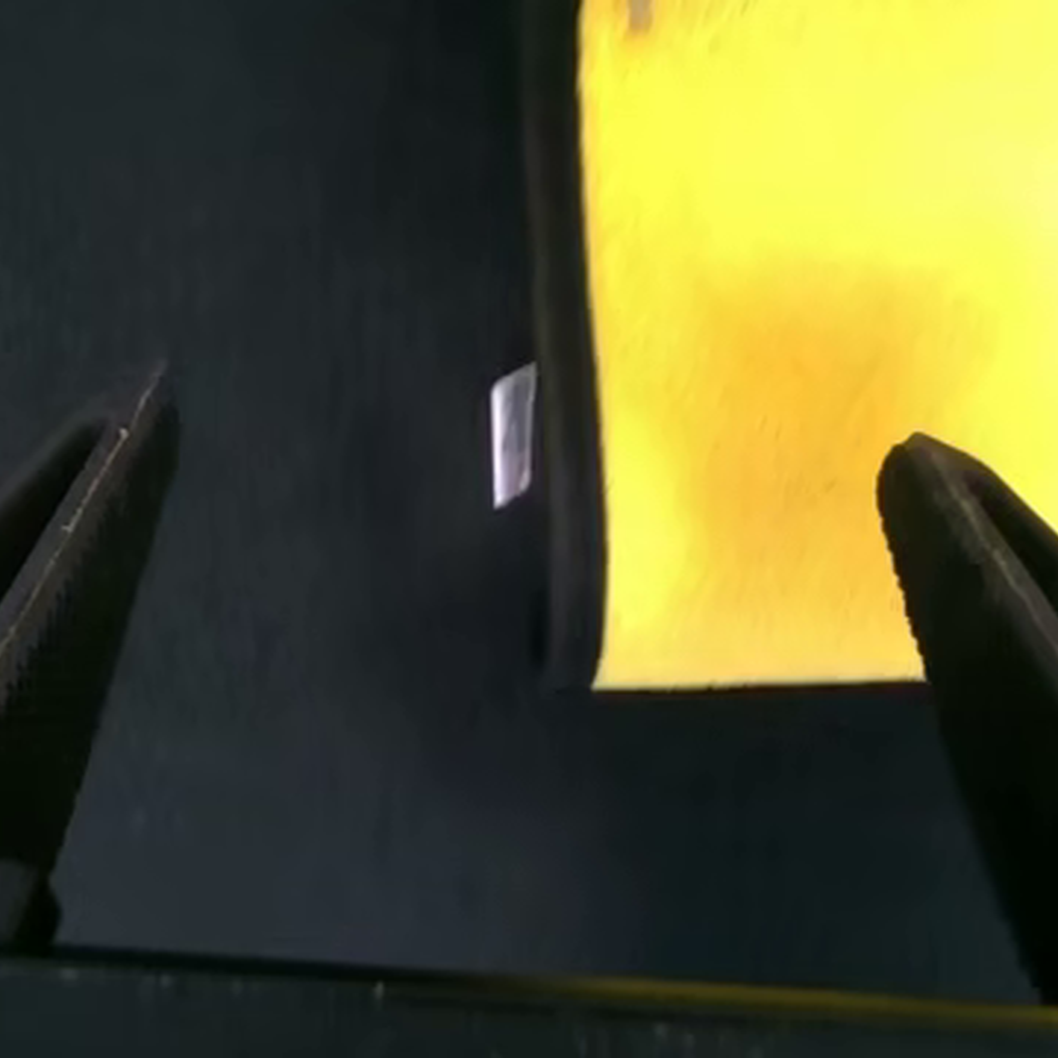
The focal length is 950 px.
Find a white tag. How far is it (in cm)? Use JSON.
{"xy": [509, 401], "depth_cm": 18.9}
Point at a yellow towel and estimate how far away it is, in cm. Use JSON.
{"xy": [1000, 224], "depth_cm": 16.0}
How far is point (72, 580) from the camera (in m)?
0.092
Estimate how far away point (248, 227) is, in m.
0.185
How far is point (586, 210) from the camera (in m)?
0.159
